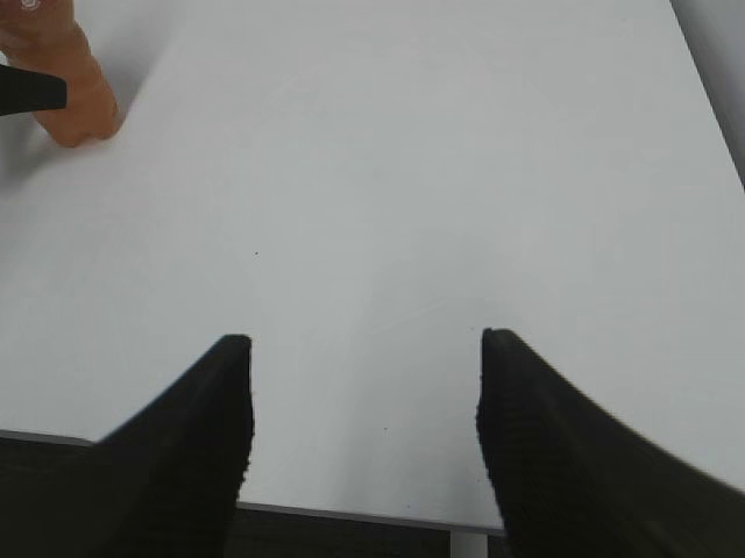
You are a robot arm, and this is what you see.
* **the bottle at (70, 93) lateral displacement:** 21.2 cm to the left
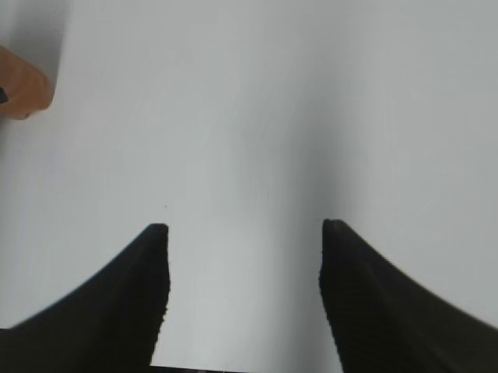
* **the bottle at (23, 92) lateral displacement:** 21.6 cm to the left
